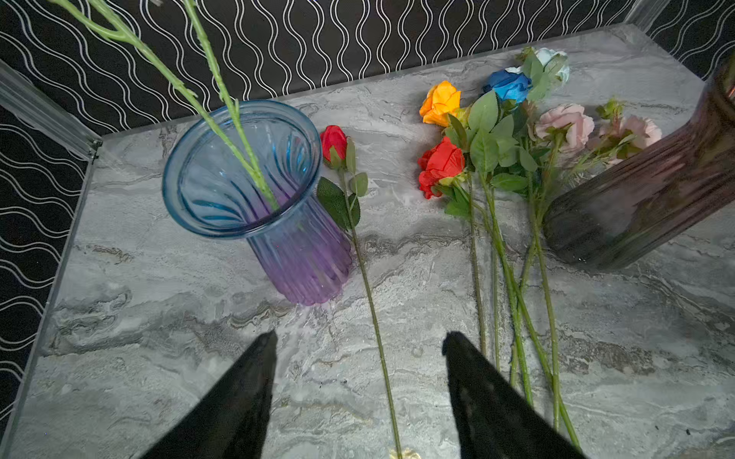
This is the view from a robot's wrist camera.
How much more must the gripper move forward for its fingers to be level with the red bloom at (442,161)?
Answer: 29.2 cm
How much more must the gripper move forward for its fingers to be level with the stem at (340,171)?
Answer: 33.7 cm
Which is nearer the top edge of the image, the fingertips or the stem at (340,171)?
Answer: the stem at (340,171)
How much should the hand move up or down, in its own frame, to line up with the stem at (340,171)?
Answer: down: 3.8 cm
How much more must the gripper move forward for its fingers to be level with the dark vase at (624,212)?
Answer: 16.7 cm
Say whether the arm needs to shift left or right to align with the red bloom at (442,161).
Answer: right
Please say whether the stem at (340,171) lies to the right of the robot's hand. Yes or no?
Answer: no
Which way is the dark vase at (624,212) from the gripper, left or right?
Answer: right
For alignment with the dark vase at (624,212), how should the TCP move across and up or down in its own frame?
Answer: right: 26.7 cm, down: 2.6 cm
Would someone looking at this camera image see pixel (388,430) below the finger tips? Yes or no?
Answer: yes
